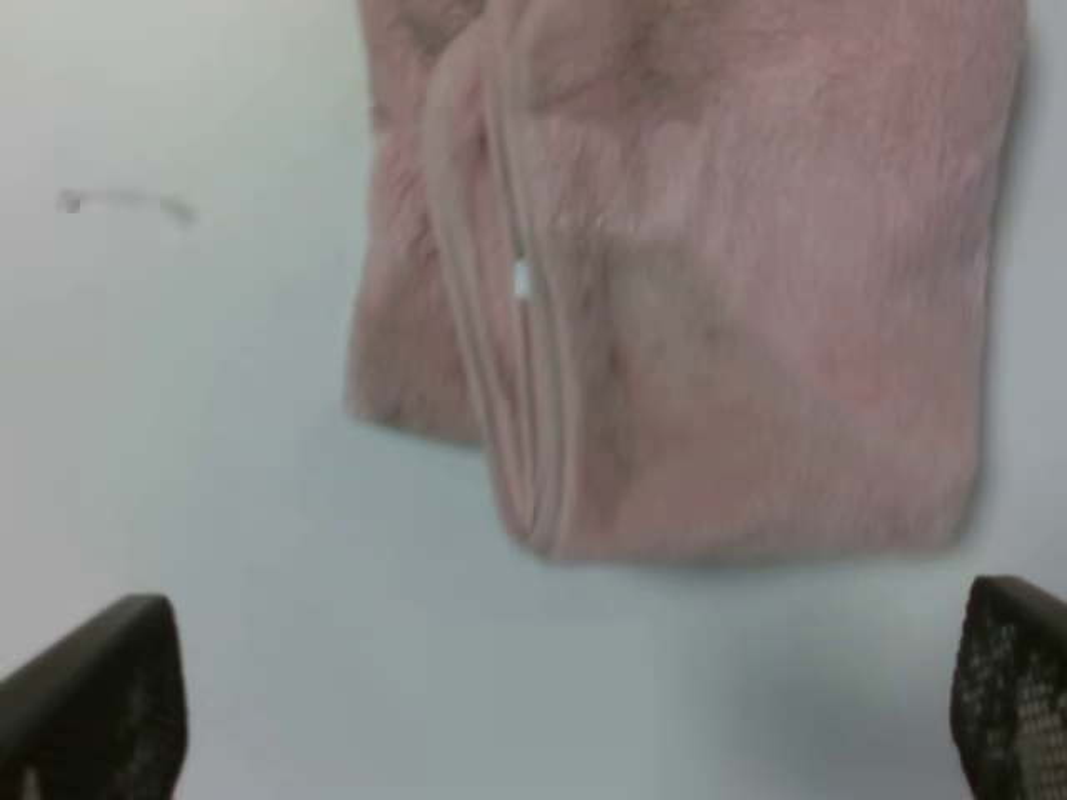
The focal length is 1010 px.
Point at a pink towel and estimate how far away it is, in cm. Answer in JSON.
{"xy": [739, 192], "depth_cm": 28.8}
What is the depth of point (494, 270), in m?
0.31
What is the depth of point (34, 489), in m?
0.33
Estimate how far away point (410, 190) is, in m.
0.31
